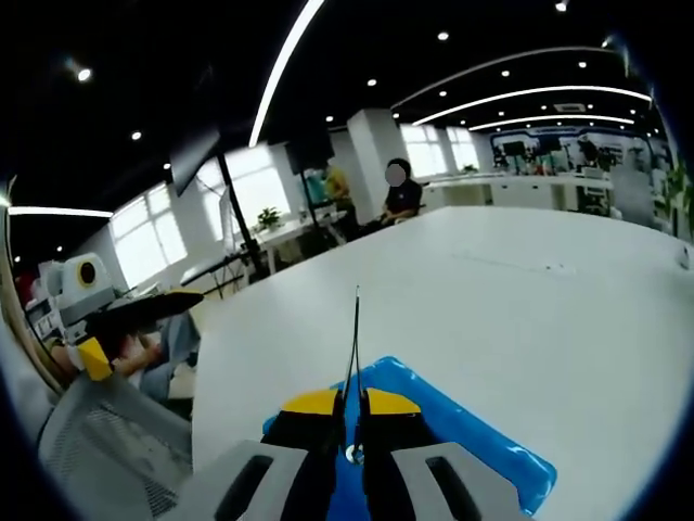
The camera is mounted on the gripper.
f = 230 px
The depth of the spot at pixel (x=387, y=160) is 356.8 centimeters.
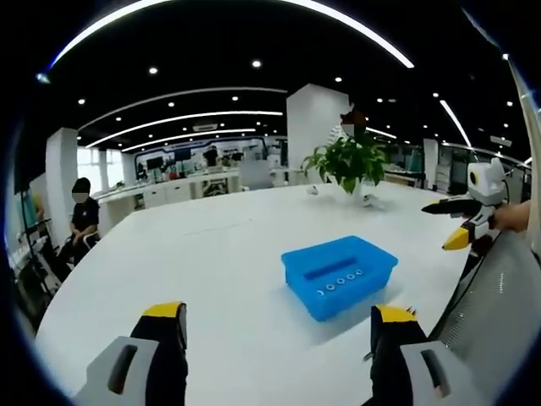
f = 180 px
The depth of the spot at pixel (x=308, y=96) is 269.1 centimeters.
